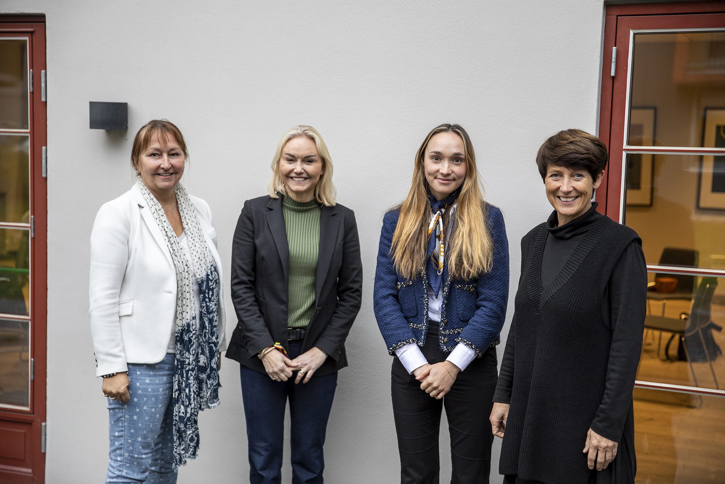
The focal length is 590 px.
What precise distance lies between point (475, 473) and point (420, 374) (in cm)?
44

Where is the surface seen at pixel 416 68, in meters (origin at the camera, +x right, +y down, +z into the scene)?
(0.25, -0.80, 2.74)

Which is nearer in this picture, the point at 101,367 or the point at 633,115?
the point at 101,367

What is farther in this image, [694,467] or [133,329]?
[694,467]

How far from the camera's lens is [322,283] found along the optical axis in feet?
7.84

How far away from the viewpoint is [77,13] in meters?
3.07

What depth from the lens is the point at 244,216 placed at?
2.44 metres

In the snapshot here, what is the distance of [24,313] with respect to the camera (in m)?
3.31

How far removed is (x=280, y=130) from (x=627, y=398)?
1.97 meters

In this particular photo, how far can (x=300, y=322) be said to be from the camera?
2.40 metres

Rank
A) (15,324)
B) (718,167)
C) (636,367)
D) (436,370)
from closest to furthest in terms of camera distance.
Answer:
(636,367)
(436,370)
(718,167)
(15,324)

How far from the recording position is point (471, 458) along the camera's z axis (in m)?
2.19

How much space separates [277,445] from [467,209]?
1.24 m

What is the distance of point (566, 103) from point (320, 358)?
59.5 inches

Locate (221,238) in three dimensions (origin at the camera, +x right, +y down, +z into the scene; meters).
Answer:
(-0.72, -0.02, 3.04)

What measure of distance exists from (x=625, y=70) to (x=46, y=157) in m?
2.90

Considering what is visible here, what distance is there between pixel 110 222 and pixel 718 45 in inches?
99.6

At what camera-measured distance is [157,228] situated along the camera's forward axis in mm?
2225

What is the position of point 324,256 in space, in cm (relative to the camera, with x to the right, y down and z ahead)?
(-15, 6, 241)

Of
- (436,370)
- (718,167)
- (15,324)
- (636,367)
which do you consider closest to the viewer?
(636,367)

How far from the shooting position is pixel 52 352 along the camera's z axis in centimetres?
321

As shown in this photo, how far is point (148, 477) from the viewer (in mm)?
2256

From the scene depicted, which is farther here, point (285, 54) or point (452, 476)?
point (285, 54)
